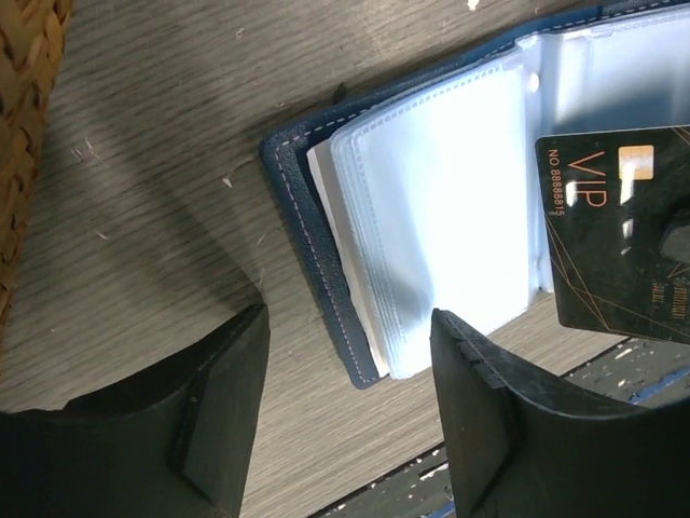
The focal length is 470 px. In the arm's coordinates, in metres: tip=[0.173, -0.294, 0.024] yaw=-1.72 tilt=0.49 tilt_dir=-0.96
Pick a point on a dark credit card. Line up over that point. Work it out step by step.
Dark credit card: at (643, 232)
Spot straight below the gripper: (342, 311)
Offset right in the picture ≈ 0.089 m
Offset up in the picture ≈ 0.027 m
Picture right, in the arm's axes = (cos(yaw), sin(yaw)) = (cos(-1.72), sin(-1.72)) = (-0.149, -0.989)
Picture up, in the arm's axes = (-sin(yaw), cos(yaw)) = (0.989, -0.149)
Move = offset right · picture right + offset up · picture up = 0.089 · (-0.149, -0.989) + 0.027 · (0.989, -0.149) = (0.013, -0.092) m
Target = tip + move = (0.173, -0.294) + (0.013, -0.092) = (0.186, -0.386) m
Distance to move = √(0.013² + (-0.092)²) = 0.093 m
Lined up to begin with (within 0.02 m)? 0.093 ≥ 0.02, so no
